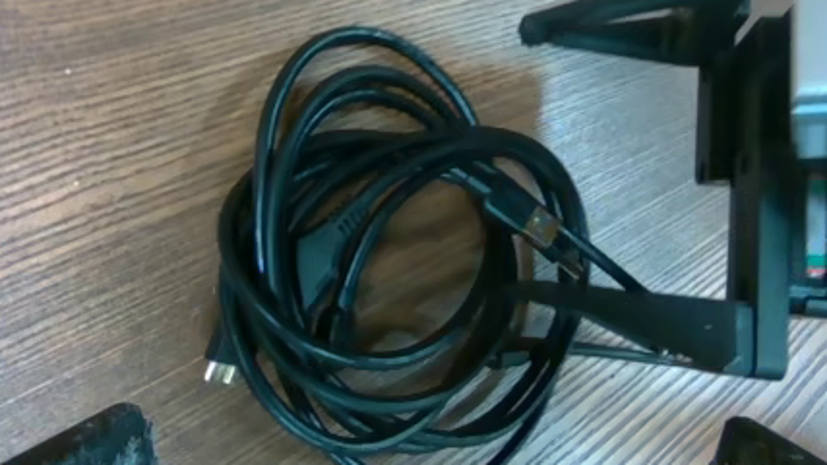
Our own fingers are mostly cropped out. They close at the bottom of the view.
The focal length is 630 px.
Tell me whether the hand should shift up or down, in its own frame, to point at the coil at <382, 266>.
down
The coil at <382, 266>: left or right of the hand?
left
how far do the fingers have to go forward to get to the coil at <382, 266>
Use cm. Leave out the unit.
13.4
